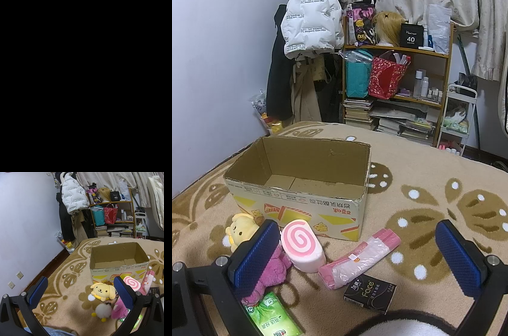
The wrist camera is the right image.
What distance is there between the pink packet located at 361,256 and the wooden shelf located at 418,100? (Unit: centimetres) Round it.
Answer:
107
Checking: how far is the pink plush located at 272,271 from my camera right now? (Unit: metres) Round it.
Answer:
0.22
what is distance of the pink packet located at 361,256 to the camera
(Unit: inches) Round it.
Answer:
10
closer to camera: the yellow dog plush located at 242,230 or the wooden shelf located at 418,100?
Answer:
yellow dog plush
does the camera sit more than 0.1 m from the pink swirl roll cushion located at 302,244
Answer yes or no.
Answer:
Yes
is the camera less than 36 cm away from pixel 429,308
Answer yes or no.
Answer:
Yes
